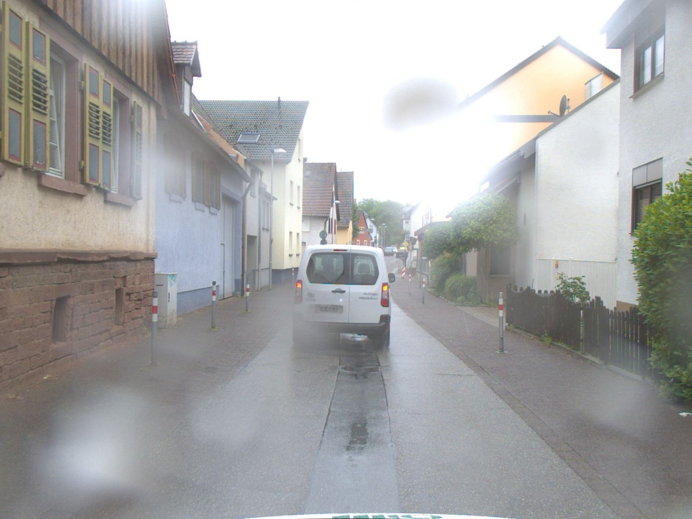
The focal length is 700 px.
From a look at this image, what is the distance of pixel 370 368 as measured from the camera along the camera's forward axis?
33.8ft

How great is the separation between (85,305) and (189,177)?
8.71 m

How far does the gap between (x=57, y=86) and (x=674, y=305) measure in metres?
7.85

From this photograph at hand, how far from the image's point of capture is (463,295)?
26.4 m

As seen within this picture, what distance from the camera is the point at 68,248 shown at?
8799mm

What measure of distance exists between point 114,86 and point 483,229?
16487mm

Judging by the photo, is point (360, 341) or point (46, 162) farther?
point (360, 341)

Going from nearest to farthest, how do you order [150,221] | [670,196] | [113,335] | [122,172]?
[670,196] < [113,335] < [122,172] < [150,221]

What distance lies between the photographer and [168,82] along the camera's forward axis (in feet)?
42.9

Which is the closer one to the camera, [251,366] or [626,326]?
[626,326]

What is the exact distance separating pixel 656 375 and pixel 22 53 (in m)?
7.81

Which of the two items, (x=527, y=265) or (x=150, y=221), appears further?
(x=527, y=265)

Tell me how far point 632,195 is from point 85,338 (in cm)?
1141

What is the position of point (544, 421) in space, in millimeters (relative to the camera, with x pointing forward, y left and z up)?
(6770, -1925, -1498)

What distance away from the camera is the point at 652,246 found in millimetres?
7601

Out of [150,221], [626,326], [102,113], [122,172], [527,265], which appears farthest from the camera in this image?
[527,265]

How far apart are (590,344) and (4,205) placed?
8182 millimetres

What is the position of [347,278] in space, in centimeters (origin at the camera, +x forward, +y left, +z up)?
(1203, -2, -31)

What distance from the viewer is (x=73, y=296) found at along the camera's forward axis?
8869mm

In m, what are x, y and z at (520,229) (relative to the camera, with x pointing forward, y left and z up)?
(24.83, -6.22, 1.03)

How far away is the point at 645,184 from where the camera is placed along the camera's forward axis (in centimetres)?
1437

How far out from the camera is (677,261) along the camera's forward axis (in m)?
7.00

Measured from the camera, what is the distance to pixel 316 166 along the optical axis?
2597 inches
